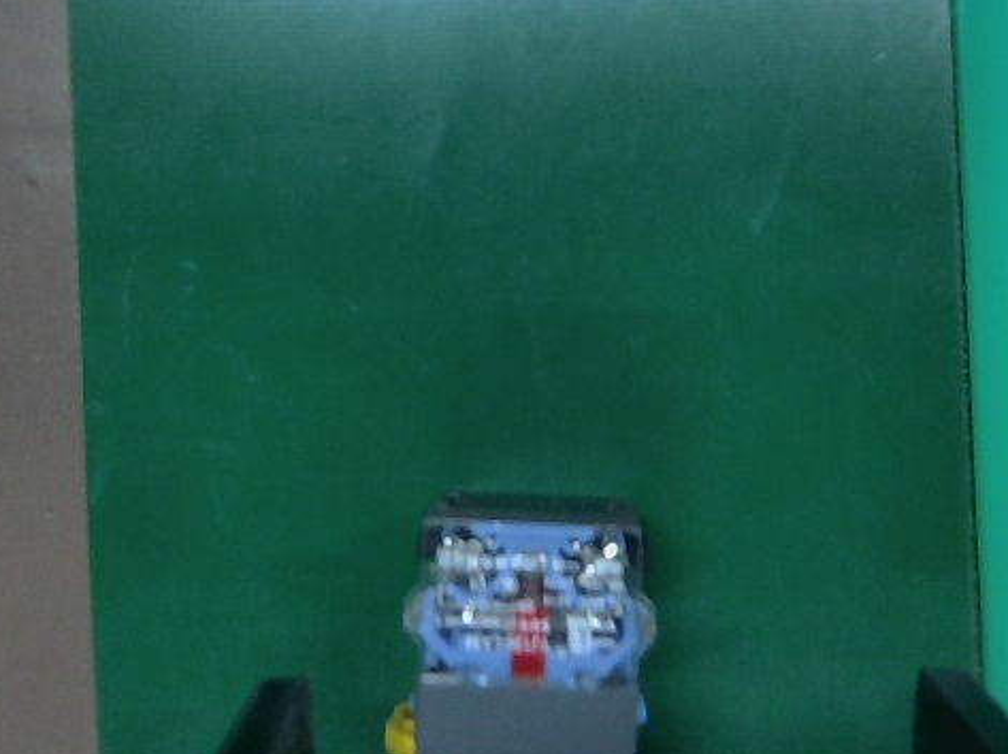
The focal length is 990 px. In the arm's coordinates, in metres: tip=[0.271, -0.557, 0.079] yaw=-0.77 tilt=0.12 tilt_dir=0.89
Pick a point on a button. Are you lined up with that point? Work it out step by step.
Button: pixel (521, 650)
Going straight down, the gripper lands at: (610, 704)
Error right in the image: about -0.014 m
Error up in the image: about 0.014 m
Image right, in the arm's axes = (cos(yaw), sin(yaw)) = (cos(-0.77), sin(-0.77)) = (0.718, -0.696)
Image up, in the arm's axes = (-sin(yaw), cos(yaw)) = (0.696, 0.718)
Move = error right * image right + error up * image up = -0.014 * (0.718, -0.696) + 0.014 * (0.696, 0.718) = (0.000, 0.020) m
New position = tip + move = (0.271, -0.557) + (0.000, 0.020) = (0.271, -0.537) m
Distance to move = sqrt(0.000^2 + 0.020^2) = 0.02000 m
Lined up (within 0.02 m)? 0.02000 >= 0.02, so no
